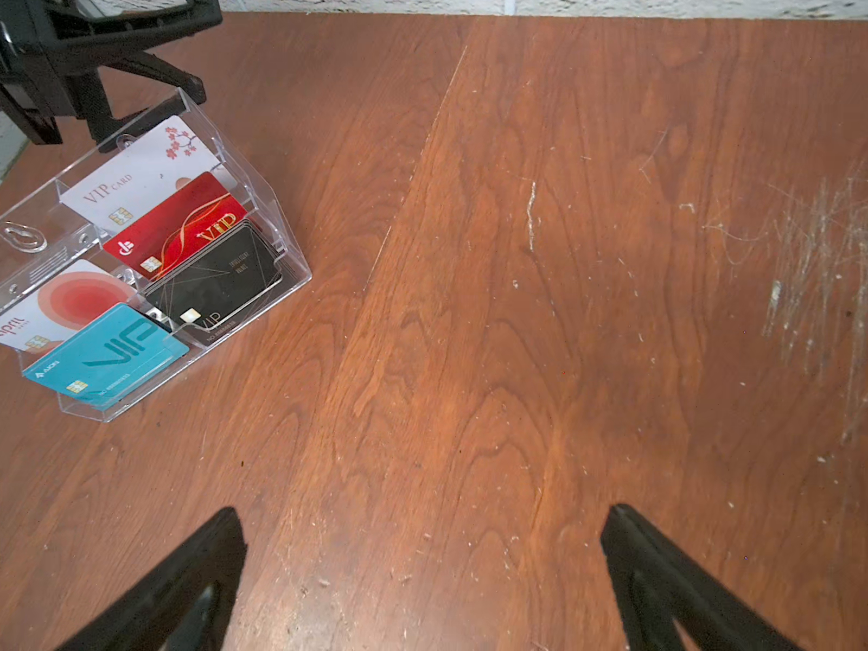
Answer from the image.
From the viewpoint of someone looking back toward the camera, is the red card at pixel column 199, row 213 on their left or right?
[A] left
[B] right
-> [B] right
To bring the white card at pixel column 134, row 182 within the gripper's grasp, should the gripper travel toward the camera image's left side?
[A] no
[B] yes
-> [B] yes
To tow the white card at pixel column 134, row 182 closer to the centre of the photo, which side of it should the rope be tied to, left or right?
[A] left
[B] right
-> [B] right
